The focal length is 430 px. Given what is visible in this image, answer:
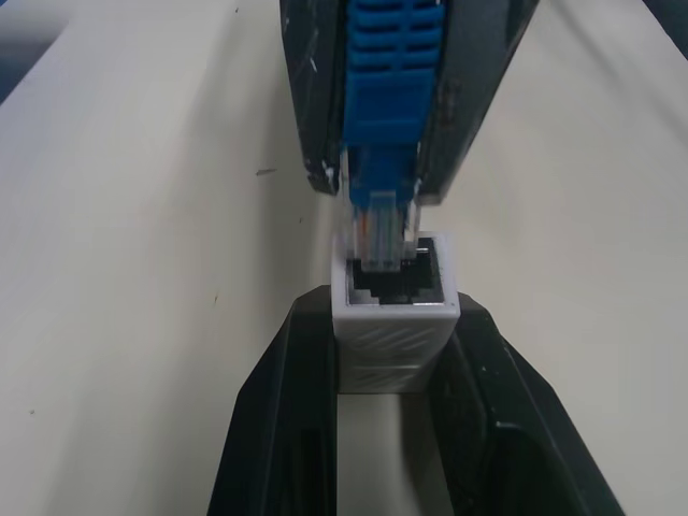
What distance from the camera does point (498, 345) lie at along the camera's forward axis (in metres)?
0.069

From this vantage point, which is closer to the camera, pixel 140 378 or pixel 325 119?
pixel 325 119

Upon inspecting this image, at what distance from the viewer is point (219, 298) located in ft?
0.351

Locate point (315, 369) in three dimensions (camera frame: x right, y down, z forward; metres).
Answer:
(-0.004, 0.017, 0.065)

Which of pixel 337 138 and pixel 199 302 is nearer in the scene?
pixel 337 138

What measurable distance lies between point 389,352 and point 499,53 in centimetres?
5.0

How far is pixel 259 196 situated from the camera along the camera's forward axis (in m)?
0.129

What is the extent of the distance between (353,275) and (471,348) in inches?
0.89

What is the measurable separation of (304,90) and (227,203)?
7.3 centimetres

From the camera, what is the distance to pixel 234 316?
104mm

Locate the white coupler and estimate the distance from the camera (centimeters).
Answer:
[392,313], 6.8 centimeters

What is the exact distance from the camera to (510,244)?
0.111 m

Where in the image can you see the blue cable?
(386, 97)

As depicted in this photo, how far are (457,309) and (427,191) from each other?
2.0 cm

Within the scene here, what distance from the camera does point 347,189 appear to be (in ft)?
0.217

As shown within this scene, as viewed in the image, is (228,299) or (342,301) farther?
(228,299)

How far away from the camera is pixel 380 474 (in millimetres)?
82

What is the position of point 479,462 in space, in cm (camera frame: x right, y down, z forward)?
(2.0, 2.9, 6.1)

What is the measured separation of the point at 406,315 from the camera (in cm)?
6.8
